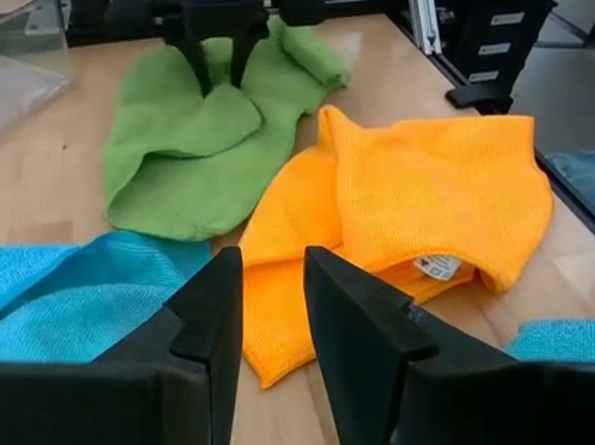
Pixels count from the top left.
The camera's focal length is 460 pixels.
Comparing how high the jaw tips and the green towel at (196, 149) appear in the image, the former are lower.
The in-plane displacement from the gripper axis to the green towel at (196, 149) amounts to 4.0 cm to the left and 4.1 cm down.
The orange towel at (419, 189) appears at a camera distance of 30.1 cm.
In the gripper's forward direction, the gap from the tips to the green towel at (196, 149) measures 28.5 cm.
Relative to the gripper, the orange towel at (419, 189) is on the right.
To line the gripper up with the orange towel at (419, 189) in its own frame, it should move 11.4 cm to the right and 4.3 cm down.
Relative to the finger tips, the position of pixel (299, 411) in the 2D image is lower.
